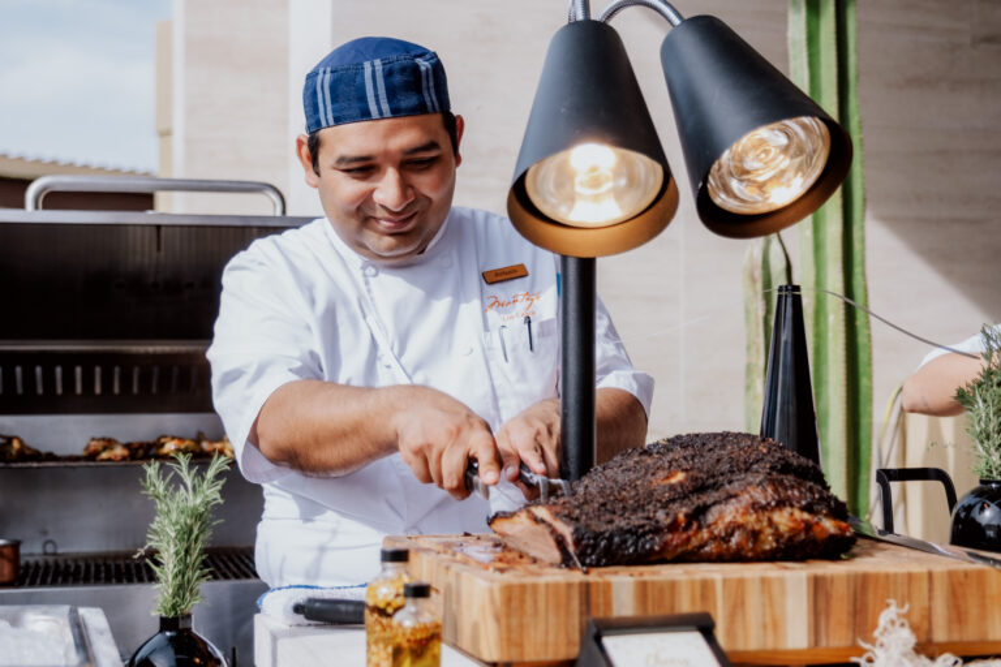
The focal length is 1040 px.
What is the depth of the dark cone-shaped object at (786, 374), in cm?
126.3
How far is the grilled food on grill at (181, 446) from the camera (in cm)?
303.3
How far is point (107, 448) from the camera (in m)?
2.977
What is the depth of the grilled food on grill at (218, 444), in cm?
305.7
